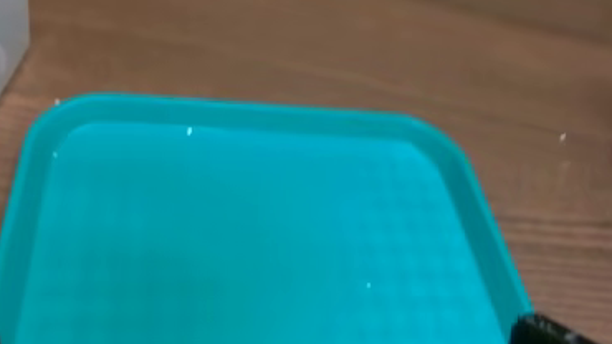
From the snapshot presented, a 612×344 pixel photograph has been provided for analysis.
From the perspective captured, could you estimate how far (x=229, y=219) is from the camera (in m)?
0.333

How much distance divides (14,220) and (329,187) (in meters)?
0.197

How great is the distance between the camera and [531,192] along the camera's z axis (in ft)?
1.391

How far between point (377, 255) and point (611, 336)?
155 mm

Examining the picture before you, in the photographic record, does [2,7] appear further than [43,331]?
Yes

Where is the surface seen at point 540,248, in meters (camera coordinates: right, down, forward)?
(0.160, 0.053, 0.390)

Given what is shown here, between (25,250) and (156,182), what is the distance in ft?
0.285

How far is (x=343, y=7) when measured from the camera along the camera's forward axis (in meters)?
0.521

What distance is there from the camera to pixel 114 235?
0.304 metres

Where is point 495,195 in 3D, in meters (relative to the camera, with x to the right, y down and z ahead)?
(0.138, 0.017, 0.411)

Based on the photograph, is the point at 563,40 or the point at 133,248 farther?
the point at 563,40

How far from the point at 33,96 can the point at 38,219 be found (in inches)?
4.13

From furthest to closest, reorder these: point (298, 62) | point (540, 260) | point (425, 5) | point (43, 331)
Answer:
point (425, 5), point (298, 62), point (540, 260), point (43, 331)

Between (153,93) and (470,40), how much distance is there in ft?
1.058

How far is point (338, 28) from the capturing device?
49.7 centimetres

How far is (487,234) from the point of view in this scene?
0.361m

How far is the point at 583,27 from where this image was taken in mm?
583

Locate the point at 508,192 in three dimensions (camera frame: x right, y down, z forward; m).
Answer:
(0.150, 0.015, 0.418)

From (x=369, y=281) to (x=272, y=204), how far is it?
77mm

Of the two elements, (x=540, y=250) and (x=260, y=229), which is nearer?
(x=260, y=229)

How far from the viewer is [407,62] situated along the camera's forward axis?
49.1 centimetres

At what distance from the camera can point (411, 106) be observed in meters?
0.452

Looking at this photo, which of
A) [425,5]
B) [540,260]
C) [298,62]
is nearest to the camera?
[540,260]
